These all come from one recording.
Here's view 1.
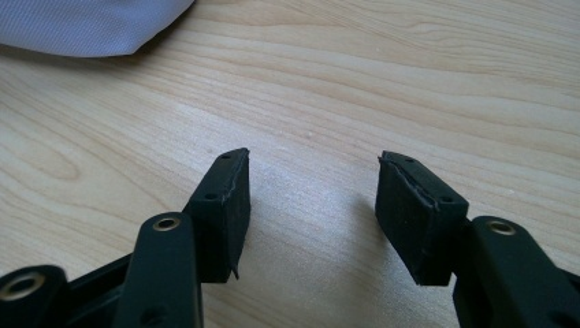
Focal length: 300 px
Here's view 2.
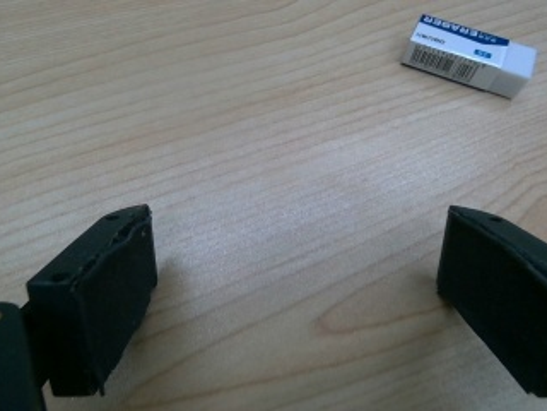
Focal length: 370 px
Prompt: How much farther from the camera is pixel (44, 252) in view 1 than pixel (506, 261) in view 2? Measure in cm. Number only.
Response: 2.8

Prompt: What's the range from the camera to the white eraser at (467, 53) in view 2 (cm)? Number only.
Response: 13.3

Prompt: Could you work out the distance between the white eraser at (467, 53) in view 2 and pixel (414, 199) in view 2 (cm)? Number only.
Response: 5.9

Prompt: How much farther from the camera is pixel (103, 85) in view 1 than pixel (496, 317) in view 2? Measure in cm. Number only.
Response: 6.2

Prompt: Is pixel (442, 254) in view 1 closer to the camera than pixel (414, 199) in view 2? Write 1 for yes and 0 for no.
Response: 1

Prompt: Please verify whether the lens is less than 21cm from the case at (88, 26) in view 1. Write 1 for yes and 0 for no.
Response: 1

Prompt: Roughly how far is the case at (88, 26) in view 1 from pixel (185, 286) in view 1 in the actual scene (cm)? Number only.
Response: 11.5

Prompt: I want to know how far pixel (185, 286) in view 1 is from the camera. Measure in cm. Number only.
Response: 4.9

